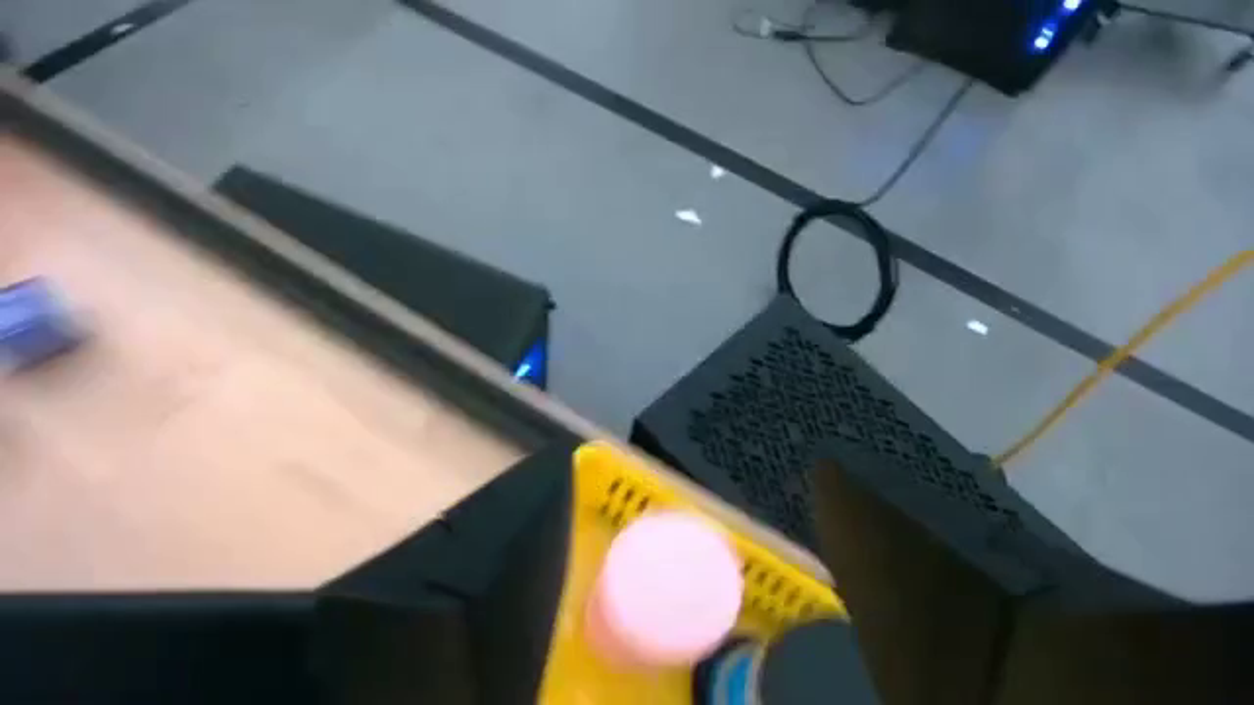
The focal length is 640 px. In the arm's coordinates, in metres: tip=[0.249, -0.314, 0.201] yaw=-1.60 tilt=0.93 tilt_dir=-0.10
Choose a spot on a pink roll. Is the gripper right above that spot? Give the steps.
Pink roll: pixel (671, 582)
Where the gripper would land: (634, 591)
Error right in the image: about 0.011 m
Error up in the image: about 0.003 m
Image right, in the arm's axes = (cos(yaw), sin(yaw)) = (cos(-1.60), sin(-1.60)) = (-0.029, -1.000)
Image up, in the arm's axes = (-sin(yaw), cos(yaw)) = (1.000, -0.029)
Move = error right * image right + error up * image up = 0.011 * (-0.029, -1.000) + 0.003 * (1.000, -0.029) = (0.003, -0.011) m
Target = tip + move = (0.249, -0.314) + (0.003, -0.011) = (0.252, -0.325) m
Distance to move = sqrt(0.003^2 + (-0.011)^2) = 0.011 m
Lined up (within 0.02 m)? 0.011 < 0.02, so yes
